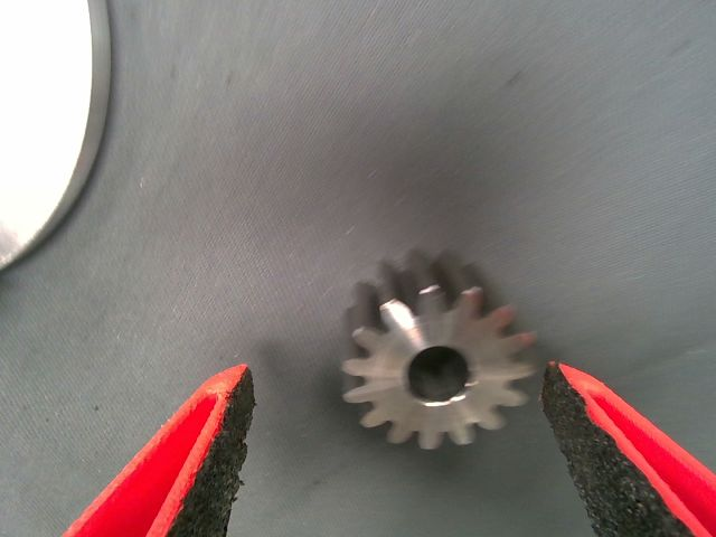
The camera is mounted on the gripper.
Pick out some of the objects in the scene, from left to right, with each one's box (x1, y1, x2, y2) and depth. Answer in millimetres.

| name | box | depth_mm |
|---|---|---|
| white round disc | [0, 0, 110, 268] | 90 |
| metal gear | [342, 252, 535, 449] | 104 |

